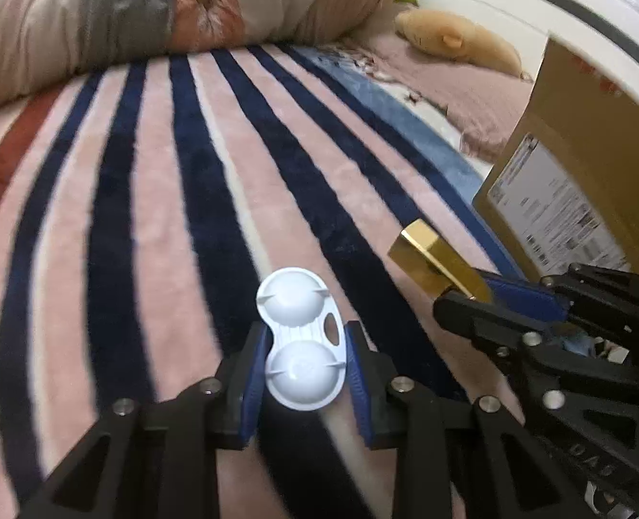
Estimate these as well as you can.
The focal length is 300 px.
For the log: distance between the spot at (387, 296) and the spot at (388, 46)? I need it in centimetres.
52.8 centimetres
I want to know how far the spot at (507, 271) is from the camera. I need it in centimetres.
20.5 centimetres
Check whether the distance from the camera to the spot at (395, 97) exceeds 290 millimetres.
yep
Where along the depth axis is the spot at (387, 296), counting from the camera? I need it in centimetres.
16.4 centimetres
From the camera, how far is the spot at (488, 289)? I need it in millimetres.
124 millimetres
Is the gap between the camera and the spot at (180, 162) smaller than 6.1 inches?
nope
